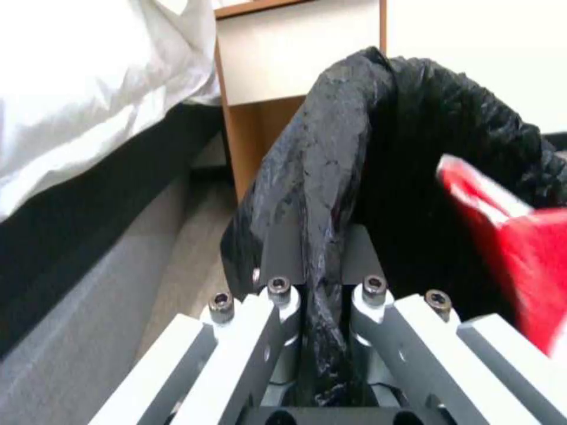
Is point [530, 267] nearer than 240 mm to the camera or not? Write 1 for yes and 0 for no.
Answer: 1
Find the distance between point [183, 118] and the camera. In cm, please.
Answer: 68.1 cm.
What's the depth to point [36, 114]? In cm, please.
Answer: 29.7 cm.
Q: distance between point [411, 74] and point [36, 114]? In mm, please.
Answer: 354 mm.
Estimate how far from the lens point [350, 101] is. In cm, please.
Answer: 13.6 cm.
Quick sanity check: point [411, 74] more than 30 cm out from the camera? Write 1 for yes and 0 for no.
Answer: 0
